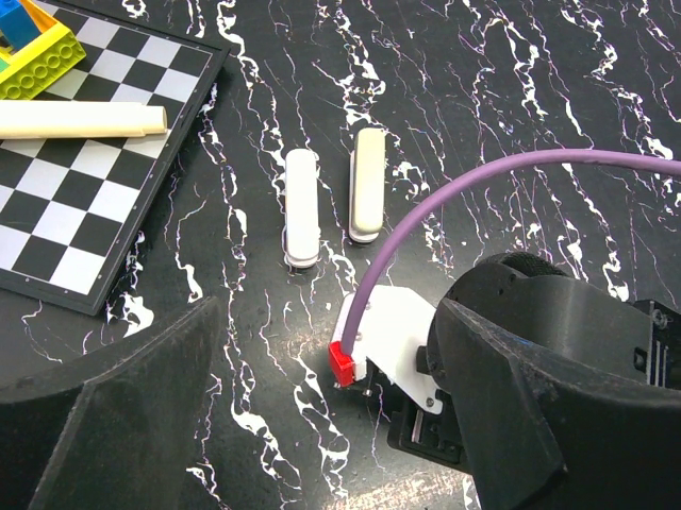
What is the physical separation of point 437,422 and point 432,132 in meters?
0.333

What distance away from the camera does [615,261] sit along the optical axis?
1.437 ft

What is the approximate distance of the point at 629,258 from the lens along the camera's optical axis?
1.445 ft

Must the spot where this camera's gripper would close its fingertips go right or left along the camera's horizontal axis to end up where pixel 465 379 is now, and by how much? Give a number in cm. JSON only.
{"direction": "right", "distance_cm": 4.0}

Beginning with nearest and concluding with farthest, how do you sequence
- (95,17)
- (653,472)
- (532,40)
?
1. (653,472)
2. (95,17)
3. (532,40)

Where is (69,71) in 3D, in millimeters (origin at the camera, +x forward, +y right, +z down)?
(429, -274, -195)

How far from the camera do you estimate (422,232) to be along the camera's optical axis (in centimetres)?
42.9

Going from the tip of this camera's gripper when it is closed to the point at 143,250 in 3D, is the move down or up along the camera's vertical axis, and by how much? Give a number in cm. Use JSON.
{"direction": "up", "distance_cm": 2.6}

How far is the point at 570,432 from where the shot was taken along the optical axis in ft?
0.223

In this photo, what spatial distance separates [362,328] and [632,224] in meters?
0.385

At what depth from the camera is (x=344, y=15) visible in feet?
1.698

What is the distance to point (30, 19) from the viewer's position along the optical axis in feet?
1.369

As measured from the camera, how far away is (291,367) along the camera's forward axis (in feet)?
1.224

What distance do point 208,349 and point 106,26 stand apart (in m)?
0.473

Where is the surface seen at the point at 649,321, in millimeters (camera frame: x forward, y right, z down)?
(154, 118, 24)

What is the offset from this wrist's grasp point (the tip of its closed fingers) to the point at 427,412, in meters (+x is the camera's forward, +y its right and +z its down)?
(0.098, 0.058, 0.074)

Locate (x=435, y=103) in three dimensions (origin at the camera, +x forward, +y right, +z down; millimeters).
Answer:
(485, 120, -181)

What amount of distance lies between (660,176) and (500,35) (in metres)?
0.259

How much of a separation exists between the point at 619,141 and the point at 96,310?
591 mm

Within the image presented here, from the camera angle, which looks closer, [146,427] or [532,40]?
[146,427]

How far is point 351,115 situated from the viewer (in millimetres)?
468

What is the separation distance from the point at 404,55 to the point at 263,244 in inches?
11.69

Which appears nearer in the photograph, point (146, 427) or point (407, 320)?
point (146, 427)

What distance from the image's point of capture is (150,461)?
3.72 inches

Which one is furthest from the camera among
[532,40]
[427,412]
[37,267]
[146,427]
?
[532,40]

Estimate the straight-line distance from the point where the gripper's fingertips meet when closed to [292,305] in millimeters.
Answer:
246

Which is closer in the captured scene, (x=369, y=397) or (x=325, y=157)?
(x=369, y=397)
